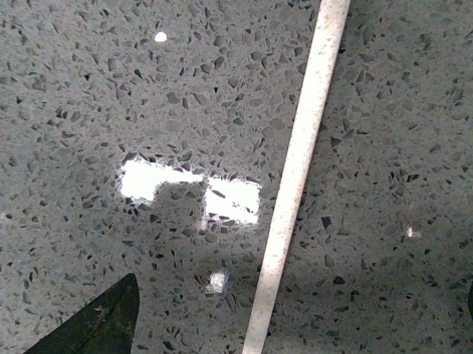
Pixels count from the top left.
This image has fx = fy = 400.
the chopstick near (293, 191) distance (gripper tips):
1 inch
